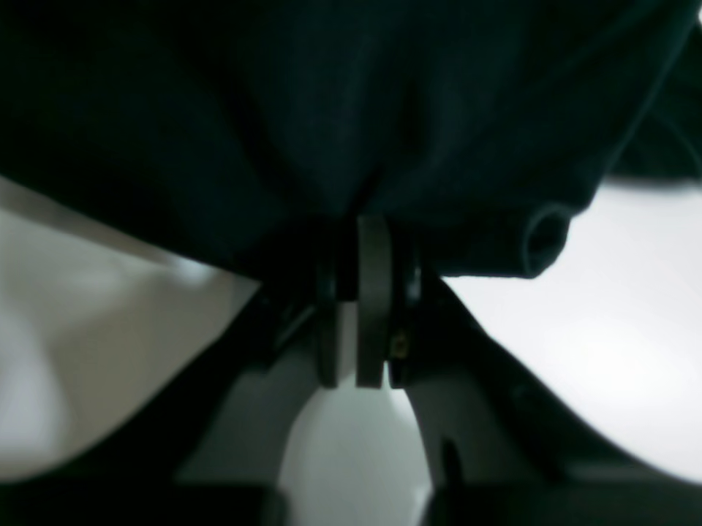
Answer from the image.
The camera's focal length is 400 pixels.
Give me the depth of pixel x=221, y=110. Tell me briefly.
Answer: Close to 13 cm.
What depth does the camera see pixel x=390, y=179 at? Tell me briefly.
Answer: I'd say 14 cm.
Tell me: pixel x=217, y=91 or pixel x=690, y=361, which is nearer the camera? Tell me briefly.
Answer: Pixel x=217, y=91 is nearer.
